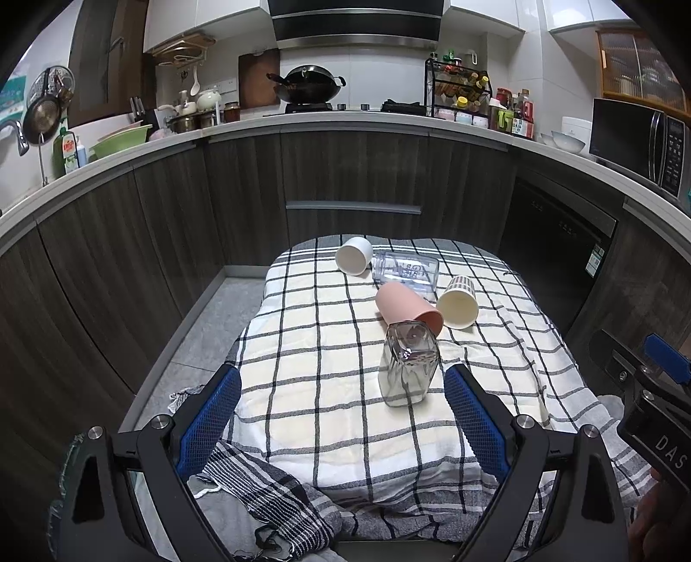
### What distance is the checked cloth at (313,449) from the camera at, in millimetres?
266 millimetres

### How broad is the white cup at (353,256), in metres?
0.082 metres

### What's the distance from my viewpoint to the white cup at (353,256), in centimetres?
53.4 centimetres

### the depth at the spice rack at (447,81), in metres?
0.985 metres

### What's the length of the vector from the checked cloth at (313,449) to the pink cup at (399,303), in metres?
0.237 metres

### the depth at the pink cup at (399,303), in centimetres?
38.8 centimetres

